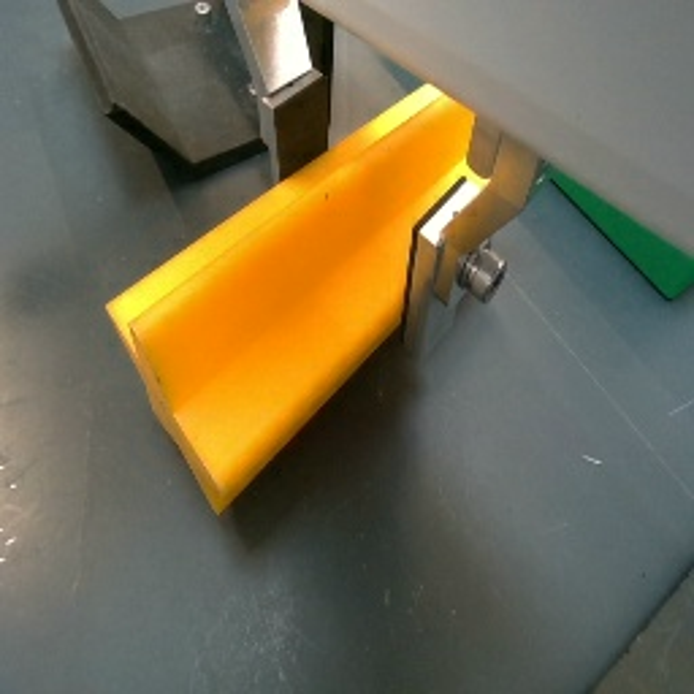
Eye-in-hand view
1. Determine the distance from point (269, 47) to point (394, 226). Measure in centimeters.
About 5.5 cm.
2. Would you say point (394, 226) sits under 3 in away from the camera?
No
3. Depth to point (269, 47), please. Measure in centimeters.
The depth is 12.2 cm.
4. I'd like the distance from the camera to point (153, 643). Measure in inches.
About 4.6 in from the camera.
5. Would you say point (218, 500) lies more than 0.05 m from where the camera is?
Yes
